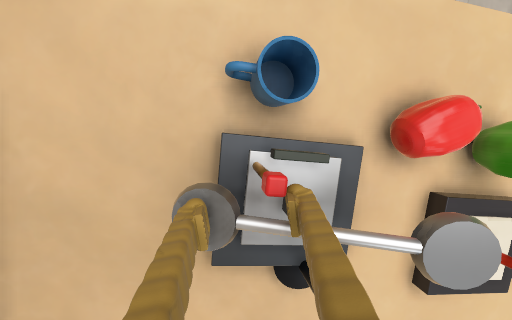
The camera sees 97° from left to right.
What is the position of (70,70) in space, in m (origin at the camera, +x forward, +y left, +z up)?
(0.298, 0.243, 0.117)

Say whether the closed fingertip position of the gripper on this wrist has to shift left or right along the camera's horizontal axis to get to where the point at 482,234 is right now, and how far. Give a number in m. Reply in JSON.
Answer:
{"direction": "right", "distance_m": 0.217}

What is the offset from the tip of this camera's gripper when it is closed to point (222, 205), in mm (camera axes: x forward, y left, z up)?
(4, 25, 6)

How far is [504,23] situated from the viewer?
1.282ft

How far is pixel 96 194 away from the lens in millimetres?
324

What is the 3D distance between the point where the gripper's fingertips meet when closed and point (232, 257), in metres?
0.15

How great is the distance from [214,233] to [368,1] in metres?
0.40

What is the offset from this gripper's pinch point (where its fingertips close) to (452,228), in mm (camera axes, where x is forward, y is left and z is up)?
(-17, -191, -12)

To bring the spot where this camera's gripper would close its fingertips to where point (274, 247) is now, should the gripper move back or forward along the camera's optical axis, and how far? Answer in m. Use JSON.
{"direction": "forward", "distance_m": 0.125}

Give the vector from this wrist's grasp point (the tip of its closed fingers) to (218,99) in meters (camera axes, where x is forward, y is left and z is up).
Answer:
(0.105, 0.046, 0.140)

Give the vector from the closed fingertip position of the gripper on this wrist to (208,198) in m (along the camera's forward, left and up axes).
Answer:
(0.004, 0.040, 0.013)

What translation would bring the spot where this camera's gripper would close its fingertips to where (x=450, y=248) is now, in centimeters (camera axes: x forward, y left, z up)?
(-1.4, -19.1, -3.1)

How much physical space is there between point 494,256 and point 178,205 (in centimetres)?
30.5

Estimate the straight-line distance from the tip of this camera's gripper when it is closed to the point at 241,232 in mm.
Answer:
120

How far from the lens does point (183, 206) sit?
0.22 m

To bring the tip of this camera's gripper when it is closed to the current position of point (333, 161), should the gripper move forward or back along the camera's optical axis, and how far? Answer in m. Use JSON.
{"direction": "forward", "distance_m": 0.110}

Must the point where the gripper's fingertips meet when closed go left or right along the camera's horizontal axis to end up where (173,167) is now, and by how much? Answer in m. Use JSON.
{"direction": "left", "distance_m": 0.113}

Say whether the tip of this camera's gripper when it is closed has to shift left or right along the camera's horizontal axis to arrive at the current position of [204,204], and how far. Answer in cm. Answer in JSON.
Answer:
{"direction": "left", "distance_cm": 4.1}

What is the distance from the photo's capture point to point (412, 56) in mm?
372

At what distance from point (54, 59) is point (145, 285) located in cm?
33.8
